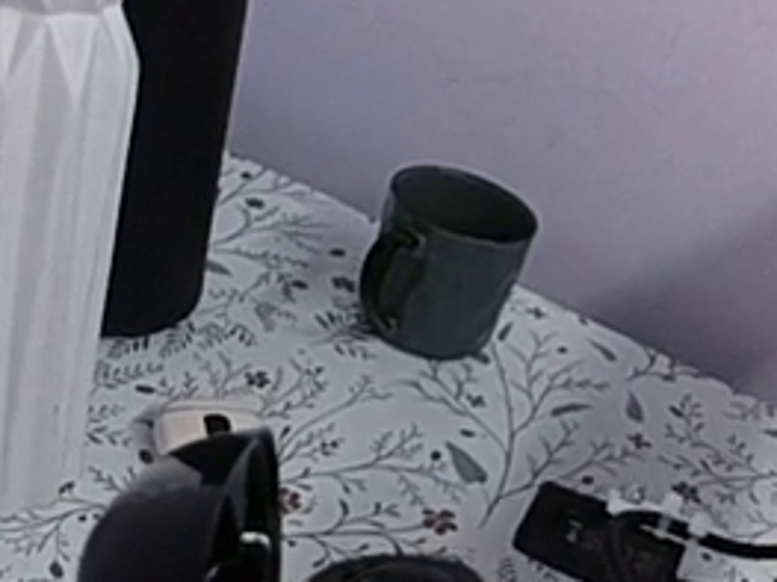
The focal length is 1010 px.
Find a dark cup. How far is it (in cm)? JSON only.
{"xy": [441, 270], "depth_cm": 55.9}
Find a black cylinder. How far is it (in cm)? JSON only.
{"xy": [184, 7], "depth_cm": 44.4}
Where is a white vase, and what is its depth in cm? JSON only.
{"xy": [28, 78], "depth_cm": 30.3}
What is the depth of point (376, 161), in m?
0.775
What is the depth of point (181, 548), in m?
0.081
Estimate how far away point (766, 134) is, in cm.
64.7
